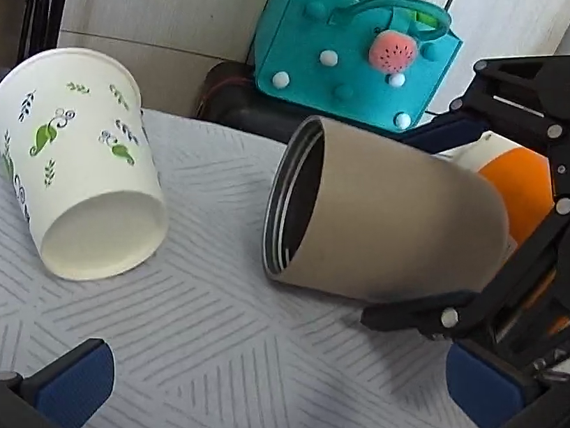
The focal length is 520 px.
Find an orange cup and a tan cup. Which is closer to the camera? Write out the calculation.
Orange cup: at (520, 190), depth ~ 28.9 cm
Tan cup: at (380, 218), depth ~ 20.7 cm
Comparison: 20.7 < 28.9
Closer to the camera: tan cup
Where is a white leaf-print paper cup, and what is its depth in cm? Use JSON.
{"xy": [80, 183], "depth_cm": 17.2}
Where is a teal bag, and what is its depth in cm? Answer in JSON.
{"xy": [352, 50], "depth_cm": 74.7}
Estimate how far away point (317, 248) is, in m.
0.205
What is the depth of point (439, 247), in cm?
21.9
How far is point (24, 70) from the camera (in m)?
0.197
